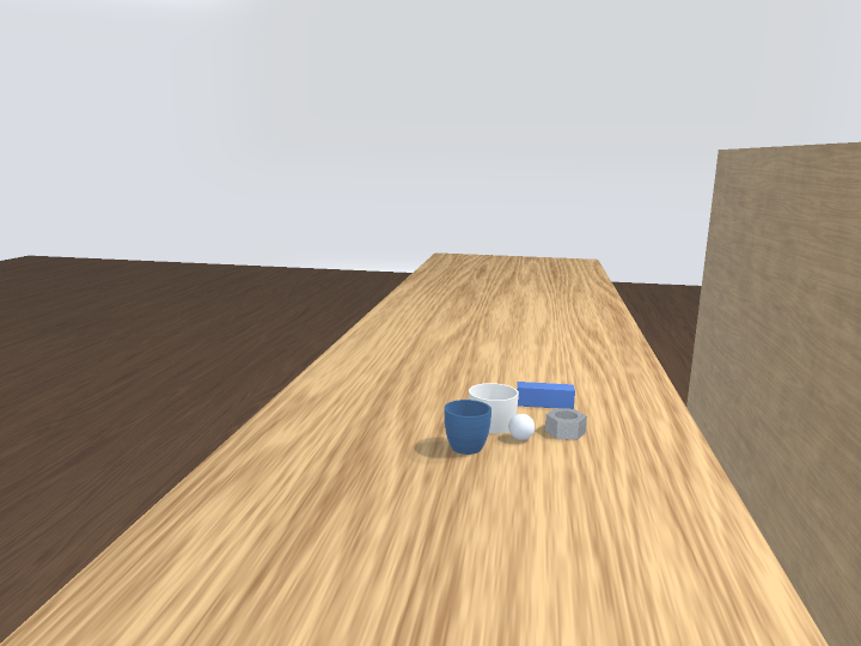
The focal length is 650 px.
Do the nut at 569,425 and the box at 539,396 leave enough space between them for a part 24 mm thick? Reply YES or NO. YES.
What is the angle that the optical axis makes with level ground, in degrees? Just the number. 14
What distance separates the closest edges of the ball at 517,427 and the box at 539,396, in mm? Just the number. 81
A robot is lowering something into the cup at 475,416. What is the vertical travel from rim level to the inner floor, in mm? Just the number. 39
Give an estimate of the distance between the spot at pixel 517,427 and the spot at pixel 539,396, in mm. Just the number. 111
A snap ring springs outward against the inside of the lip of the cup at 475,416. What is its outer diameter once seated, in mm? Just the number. 43
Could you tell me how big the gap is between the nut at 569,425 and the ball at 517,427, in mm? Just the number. 22
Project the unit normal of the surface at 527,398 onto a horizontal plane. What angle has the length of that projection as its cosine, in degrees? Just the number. 0
